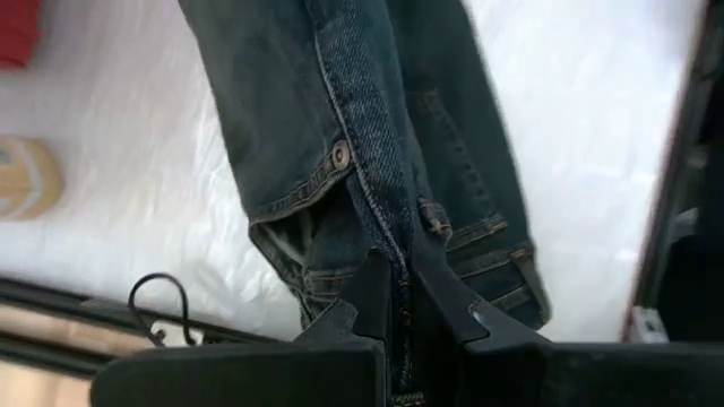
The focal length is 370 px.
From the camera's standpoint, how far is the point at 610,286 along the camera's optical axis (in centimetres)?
36.0

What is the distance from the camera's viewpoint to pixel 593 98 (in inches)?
14.11

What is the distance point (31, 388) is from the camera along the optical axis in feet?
1.154

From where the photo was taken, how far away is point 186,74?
356mm

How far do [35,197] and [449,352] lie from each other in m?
0.428

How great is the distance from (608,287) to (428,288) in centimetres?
36.6

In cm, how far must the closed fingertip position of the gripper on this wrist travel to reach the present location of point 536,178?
30.0

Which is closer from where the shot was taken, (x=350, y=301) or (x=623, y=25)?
(x=350, y=301)

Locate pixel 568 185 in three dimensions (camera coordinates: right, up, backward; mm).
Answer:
(201, 22, -360)

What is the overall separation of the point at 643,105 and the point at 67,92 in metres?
0.567

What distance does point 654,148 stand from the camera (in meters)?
0.359

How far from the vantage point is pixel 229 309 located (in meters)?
0.360

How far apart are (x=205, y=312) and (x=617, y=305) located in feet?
1.339

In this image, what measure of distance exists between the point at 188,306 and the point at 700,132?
53.4cm

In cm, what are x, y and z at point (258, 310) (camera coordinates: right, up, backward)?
(-10.5, -10.1, -36.0)

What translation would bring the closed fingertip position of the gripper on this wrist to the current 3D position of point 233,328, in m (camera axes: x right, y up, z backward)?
(-0.140, -0.100, -0.251)

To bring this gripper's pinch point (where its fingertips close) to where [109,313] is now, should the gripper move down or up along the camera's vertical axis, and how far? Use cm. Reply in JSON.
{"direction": "down", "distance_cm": 8.4}

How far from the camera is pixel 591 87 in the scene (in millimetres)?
358

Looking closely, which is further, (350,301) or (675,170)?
(675,170)

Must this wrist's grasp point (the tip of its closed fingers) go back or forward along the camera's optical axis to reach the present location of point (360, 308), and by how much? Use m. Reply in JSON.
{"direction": "back", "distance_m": 0.039}

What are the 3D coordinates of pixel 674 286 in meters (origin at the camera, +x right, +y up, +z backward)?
(0.306, -0.078, -0.357)

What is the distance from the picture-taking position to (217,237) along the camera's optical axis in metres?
0.359

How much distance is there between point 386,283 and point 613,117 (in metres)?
0.382

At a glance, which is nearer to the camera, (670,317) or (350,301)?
(350,301)

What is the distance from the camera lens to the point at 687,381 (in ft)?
0.117
